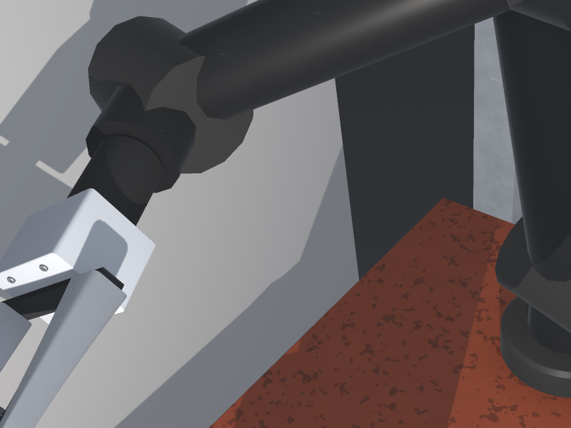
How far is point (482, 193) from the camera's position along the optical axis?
1956mm

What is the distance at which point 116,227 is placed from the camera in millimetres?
458

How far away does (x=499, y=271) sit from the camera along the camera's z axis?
68.6 cm

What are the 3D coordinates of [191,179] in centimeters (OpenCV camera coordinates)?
(-10.1, -3.7, 83.4)

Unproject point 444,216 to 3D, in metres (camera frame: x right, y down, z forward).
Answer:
(0.187, 0.003, 0.912)

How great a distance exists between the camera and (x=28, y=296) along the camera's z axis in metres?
0.46

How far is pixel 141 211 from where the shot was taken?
0.50 m

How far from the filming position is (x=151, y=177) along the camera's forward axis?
508 mm

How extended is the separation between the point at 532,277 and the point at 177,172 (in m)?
0.32

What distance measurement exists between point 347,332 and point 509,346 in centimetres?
16.4

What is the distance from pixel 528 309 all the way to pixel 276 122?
36.2 centimetres

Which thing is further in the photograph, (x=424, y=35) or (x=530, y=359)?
(x=530, y=359)

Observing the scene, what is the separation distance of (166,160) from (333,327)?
346 mm

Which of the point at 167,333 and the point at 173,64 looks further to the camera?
the point at 167,333

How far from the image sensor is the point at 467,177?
2145mm

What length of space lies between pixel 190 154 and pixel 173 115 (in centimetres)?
3.8

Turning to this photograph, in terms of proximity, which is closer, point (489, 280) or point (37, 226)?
point (37, 226)

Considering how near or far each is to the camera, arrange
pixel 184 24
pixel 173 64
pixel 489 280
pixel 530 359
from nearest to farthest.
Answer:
pixel 173 64 → pixel 530 359 → pixel 184 24 → pixel 489 280

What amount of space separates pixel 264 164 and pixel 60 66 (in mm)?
312

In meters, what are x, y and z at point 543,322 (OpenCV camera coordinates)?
(0.227, 0.096, 0.683)

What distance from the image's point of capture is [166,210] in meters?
0.82

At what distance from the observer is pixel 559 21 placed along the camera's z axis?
42.7cm

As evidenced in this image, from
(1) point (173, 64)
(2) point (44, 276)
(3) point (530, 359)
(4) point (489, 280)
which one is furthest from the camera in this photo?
(4) point (489, 280)
